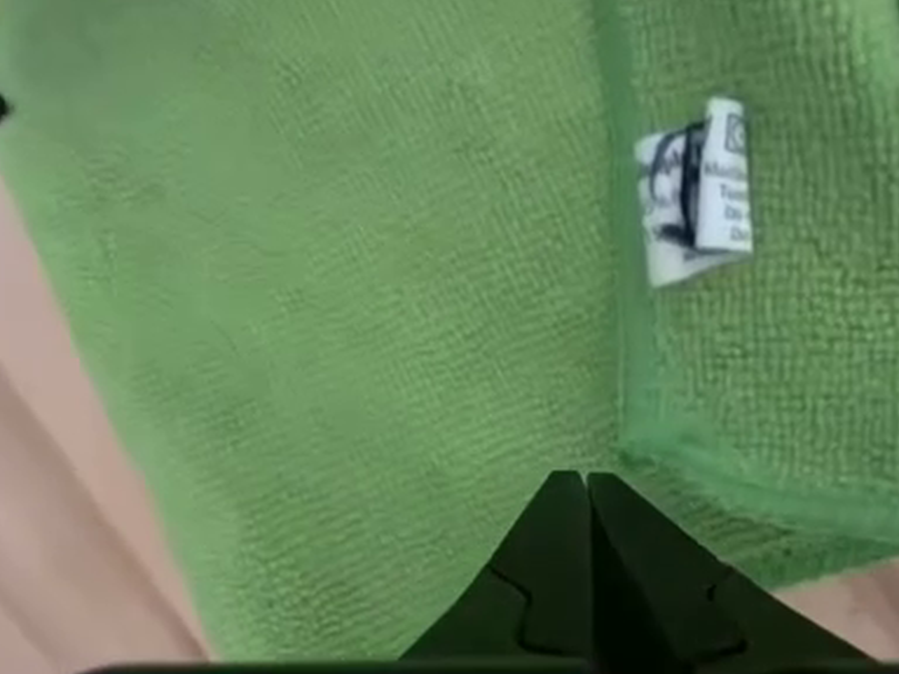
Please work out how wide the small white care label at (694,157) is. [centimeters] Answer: I'd estimate 1.6 centimeters.
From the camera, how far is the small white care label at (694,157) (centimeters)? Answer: Maybe 11.2 centimeters.
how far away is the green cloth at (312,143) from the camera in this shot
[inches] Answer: Roughly 5.4 inches.
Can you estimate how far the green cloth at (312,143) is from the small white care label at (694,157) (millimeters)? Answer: Somewhere around 69 millimeters.
